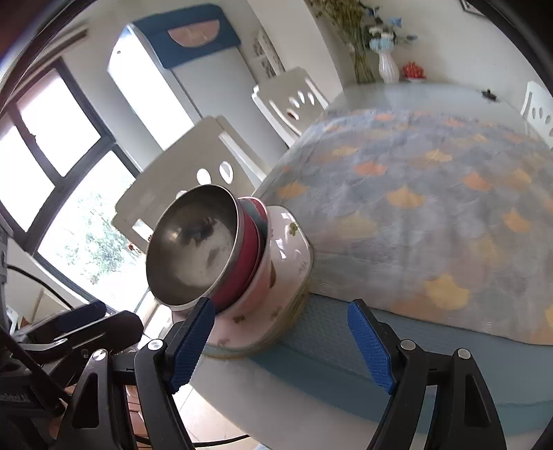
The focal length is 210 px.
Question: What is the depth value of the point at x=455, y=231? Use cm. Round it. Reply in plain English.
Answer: The point at x=455, y=231 is at a depth of 19 cm.

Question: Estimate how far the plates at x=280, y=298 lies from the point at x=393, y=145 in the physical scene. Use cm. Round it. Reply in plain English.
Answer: As the crow flies, the point at x=393, y=145 to the plates at x=280, y=298 is 36 cm.

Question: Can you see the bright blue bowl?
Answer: no

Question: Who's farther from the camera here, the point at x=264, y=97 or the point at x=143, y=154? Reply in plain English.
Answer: Ranking the point at x=264, y=97 and the point at x=143, y=154 by depth, the farther comes out as the point at x=143, y=154.

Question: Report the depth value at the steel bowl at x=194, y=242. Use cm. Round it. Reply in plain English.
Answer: Seen from the camera, the steel bowl at x=194, y=242 lies at a depth of 21 cm.

